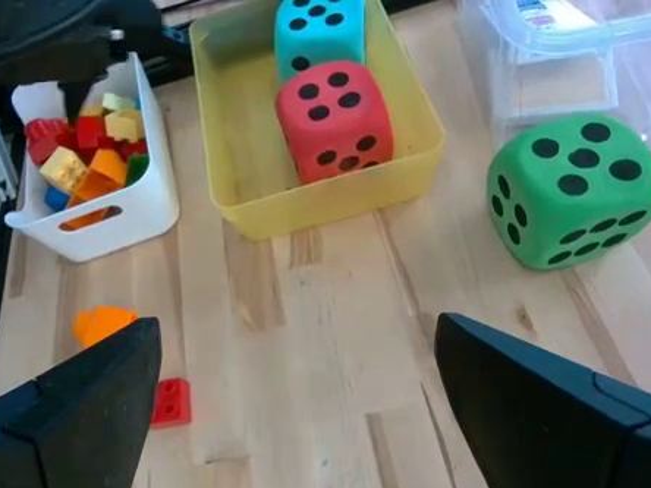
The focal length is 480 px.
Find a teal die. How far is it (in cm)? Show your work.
Location: (320, 24)
Endpoints: (274, 41), (364, 41)
Apparent size = 364 - 274 = 90 px
Physical size ≈ 8.0 cm
Depth = focal length × physical size / apparent size = 480 × 8.0 / 90 = 42.7 cm
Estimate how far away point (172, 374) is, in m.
0.388
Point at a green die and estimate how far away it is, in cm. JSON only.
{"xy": [575, 173], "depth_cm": 30.1}
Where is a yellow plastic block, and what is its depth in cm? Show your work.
Location: (63, 169)
Endpoints: (53, 185), (75, 156)
Apparent size = √((75 - 53)² + (185 - 156)²) = 36 px
Physical size ≈ 3.4 cm
Depth = focal length × physical size / apparent size = 480 × 3.4 / 36 = 45.3 cm
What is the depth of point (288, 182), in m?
0.449
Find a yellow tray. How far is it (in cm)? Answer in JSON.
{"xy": [271, 205], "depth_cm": 37.7}
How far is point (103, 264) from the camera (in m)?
0.459
